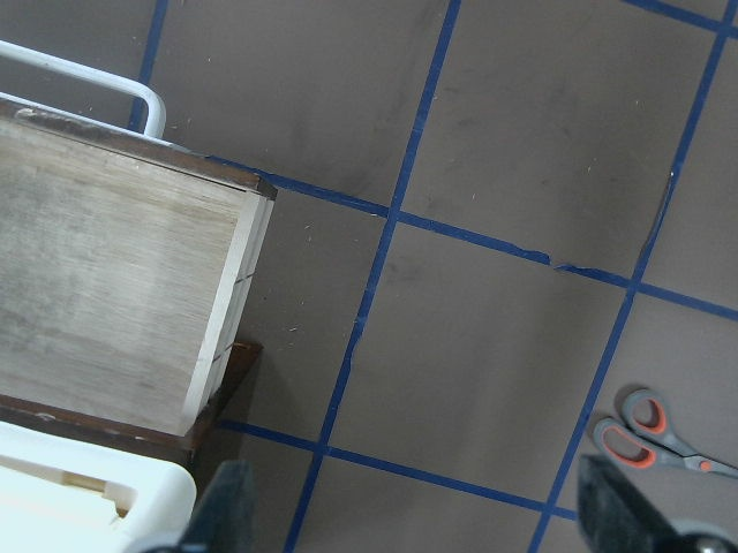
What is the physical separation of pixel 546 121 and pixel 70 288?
0.409 metres

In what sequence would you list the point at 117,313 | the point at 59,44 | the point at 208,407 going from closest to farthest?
the point at 208,407 → the point at 117,313 → the point at 59,44

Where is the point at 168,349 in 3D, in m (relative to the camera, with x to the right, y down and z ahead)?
(-0.141, 0.050, 0.376)

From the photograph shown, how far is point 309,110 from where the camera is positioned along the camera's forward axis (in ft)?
1.562

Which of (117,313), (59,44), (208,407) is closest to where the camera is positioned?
(208,407)

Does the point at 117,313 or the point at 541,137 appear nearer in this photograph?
the point at 117,313

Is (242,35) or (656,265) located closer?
(242,35)

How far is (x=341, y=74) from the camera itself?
0.472 metres

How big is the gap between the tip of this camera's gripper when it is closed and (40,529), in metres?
0.182

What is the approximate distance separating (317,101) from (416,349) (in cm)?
24.5

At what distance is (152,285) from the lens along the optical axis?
371mm

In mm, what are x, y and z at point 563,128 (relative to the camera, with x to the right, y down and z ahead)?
(174, -135, 483)

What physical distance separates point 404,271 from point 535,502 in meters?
0.271

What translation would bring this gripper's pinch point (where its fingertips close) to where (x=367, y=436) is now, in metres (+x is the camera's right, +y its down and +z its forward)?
(-0.015, 0.097, 0.363)

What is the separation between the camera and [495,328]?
510 millimetres

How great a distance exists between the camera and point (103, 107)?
18.62 inches

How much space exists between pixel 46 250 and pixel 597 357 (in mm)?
476

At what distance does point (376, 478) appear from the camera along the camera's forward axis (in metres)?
0.530

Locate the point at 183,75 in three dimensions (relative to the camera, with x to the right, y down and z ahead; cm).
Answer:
(-16.4, -17.8, 47.0)

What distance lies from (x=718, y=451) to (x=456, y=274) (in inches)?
12.79

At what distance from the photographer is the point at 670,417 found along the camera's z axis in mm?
527

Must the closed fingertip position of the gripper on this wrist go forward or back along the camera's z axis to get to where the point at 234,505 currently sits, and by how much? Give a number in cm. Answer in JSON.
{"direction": "back", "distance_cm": 3.3}

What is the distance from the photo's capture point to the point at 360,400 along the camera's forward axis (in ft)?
1.699

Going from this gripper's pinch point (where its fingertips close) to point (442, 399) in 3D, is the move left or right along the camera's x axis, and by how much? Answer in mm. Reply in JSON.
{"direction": "right", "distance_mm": 57}

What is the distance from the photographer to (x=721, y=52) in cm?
47.6

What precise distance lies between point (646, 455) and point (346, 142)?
423 millimetres

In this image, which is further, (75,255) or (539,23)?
(539,23)
